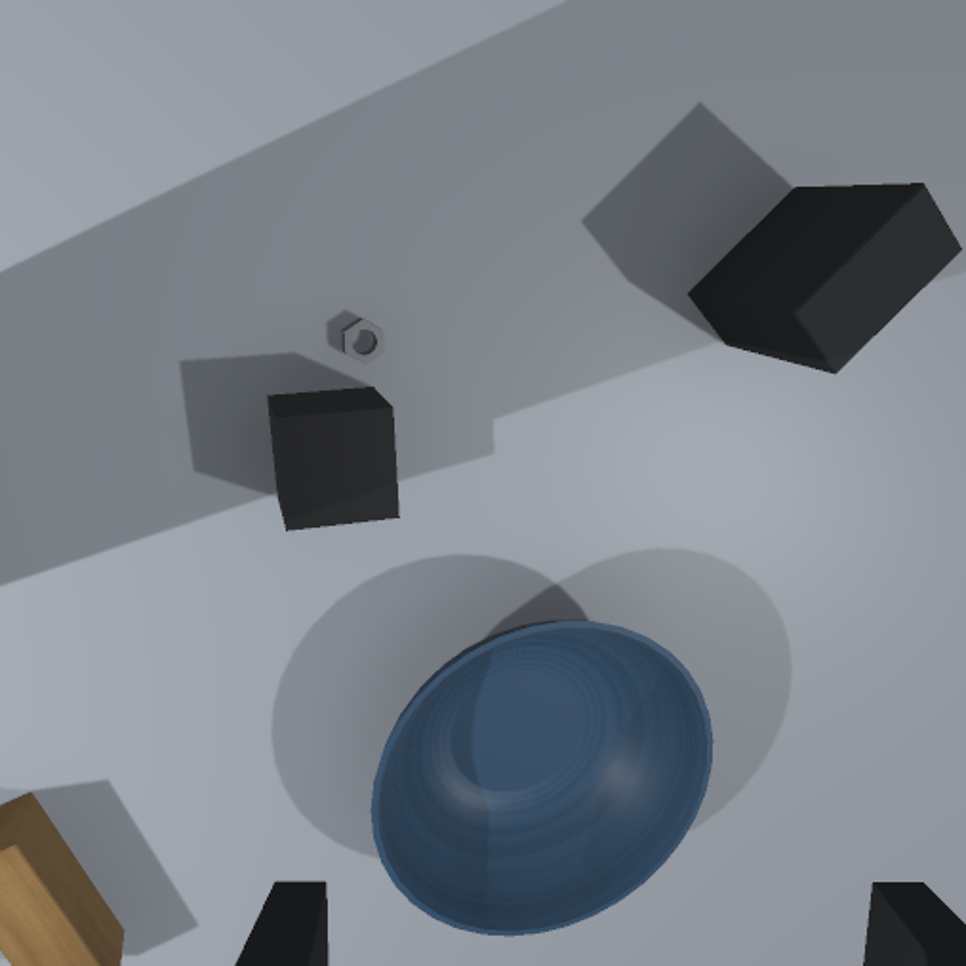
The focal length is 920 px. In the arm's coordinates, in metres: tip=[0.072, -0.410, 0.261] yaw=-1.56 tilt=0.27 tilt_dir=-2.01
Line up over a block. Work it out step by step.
Block: at (334, 458)
Where the gripper would land: (351, 480)
Error right in the picture ≈ -0.007 m
Error up in the picture ≈ 0.009 m
Picture right, in the arm's axes = (cos(yaw), sin(yaw)) = (cos(-1.56), sin(-1.56)) = (0.011, -1.000)
Picture up, in the arm's axes = (-sin(yaw), cos(yaw)) = (1.000, 0.011)
Move = error right × picture right + error up × picture up = -0.007 × (0.011, -1.000) + 0.009 × (1.000, 0.011) = (0.009, 0.007) m
Target = tip + move = (0.072, -0.410) + (0.009, 0.007) = (0.081, -0.403) m
Distance to move = √(0.009² + 0.007²) = 0.011 m
Lined up to begin with (within 0.02 m)? 0.011 < 0.02, so yes
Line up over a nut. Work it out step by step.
Nut: at (372, 349)
Where the gripper would land: (351, 480)
Error right in the picture ≈ 0.015 m
Error up in the picture ≈ 0.045 m
Picture right, in the arm's axes = (cos(yaw), sin(yaw)) = (cos(-1.56), sin(-1.56)) = (0.011, -1.000)
Picture up, in the arm's axes = (-sin(yaw), cos(yaw)) = (1.000, 0.011)
Move = error right × picture right + error up × picture up = 0.015 × (0.011, -1.000) + 0.045 × (1.000, 0.011) = (0.045, -0.015) m
Target = tip + move = (0.072, -0.410) + (0.045, -0.015) = (0.117, -0.425) m
Distance to move = √(0.045² + (-0.015)²) = 0.047 m
Lined up to begin with (within 0.02 m)? 0.047 ≥ 0.02, so no
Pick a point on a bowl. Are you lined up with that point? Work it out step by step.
Bowl: at (542, 776)
Where the gripper would land: (351, 480)
Error right in the picture ≈ 0.100 m
Error up in the picture ≈ -0.175 m
Picture right, in the arm's axes = (cos(yaw), sin(yaw)) = (cos(-1.56), sin(-1.56)) = (0.011, -1.000)
Picture up, in the arm's axes = (-sin(yaw), cos(yaw)) = (1.000, 0.011)
Move = error right × picture right + error up × picture up = 0.100 × (0.011, -1.000) + (-0.175) × (1.000, 0.011) = (-0.174, -0.102) m
Target = tip + move = (0.072, -0.410) + (-0.174, -0.102) = (-0.102, -0.512) m
Distance to move = √((-0.174)² + (-0.102)²) = 0.202 m
Lined up (within 0.02 m)? 0.202 ≥ 0.02, so no
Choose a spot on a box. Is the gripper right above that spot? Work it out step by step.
Box: at (825, 271)
Where the gripper would land: (351, 480)
Error right in the picture ≈ 0.174 m
Error up in the picture ≈ 0.080 m
Picture right, in the arm's axes = (cos(yaw), sin(yaw)) = (cos(-1.56), sin(-1.56)) = (0.011, -1.000)
Picture up, in the arm's axes = (-sin(yaw), cos(yaw)) = (1.000, 0.011)
Move = error right × picture right + error up × picture up = 0.174 × (0.011, -1.000) + 0.080 × (1.000, 0.011) = (0.082, -0.173) m
Target = tip + move = (0.072, -0.410) + (0.082, -0.173) = (0.154, -0.583) m
Distance to move = √(0.082² + (-0.173)²) = 0.191 m
Lined up (within 0.02 m)? 0.191 ≥ 0.02, so no
